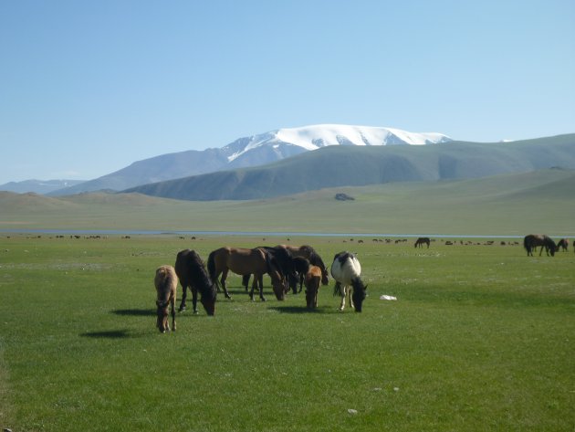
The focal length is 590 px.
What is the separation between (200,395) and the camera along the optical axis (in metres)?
9.24

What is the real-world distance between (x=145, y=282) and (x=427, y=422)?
1774 centimetres

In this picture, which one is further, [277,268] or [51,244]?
[51,244]

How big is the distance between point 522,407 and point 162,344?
720 centimetres

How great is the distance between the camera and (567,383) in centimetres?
985

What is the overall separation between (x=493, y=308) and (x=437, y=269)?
11.0 metres

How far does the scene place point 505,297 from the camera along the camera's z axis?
20203mm

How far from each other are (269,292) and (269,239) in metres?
42.1

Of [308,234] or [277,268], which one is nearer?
[277,268]

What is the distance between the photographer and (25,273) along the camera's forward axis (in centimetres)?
2664

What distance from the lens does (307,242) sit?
198 ft

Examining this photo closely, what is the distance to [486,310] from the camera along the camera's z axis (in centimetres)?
1769

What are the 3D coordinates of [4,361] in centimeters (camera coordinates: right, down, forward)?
(-534, 273, 1118)

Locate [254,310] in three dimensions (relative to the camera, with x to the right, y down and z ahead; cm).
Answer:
(-97, 278, 1736)

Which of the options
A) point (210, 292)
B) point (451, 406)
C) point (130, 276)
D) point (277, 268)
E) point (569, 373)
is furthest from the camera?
point (130, 276)

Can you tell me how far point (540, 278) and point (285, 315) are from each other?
1325 centimetres

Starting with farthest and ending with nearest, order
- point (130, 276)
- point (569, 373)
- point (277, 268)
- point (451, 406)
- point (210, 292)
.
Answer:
1. point (130, 276)
2. point (277, 268)
3. point (210, 292)
4. point (569, 373)
5. point (451, 406)

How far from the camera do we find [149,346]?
12406 millimetres

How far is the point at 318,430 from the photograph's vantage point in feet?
25.9

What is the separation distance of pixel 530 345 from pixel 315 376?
5.18 meters

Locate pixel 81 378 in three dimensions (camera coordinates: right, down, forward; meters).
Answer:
(-3.50, 2.76, 10.08)

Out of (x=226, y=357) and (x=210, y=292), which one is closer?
(x=226, y=357)

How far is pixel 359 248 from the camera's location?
158 ft
